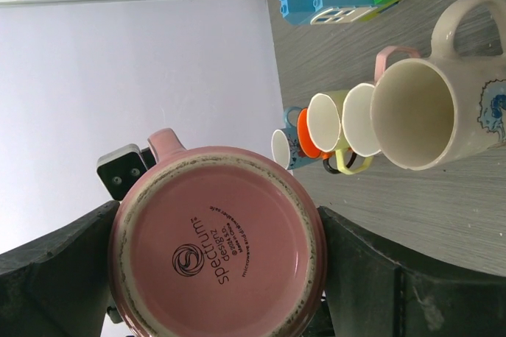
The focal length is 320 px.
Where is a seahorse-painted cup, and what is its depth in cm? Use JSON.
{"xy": [455, 106], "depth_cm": 22.4}
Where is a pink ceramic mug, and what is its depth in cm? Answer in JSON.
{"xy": [216, 270], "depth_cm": 11.3}
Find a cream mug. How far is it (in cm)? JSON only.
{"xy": [360, 135], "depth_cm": 37.7}
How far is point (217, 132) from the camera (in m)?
0.860
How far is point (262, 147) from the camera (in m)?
0.892
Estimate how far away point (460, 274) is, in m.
0.063
